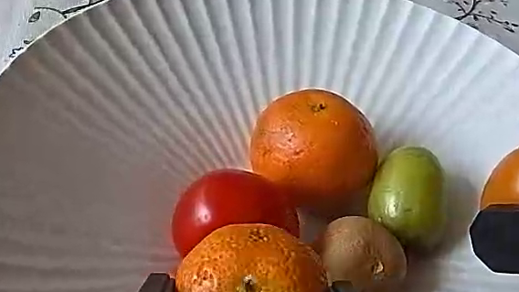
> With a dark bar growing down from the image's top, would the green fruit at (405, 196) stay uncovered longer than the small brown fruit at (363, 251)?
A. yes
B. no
B
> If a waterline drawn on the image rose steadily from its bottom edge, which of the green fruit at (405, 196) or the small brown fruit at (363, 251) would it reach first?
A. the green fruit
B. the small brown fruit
B
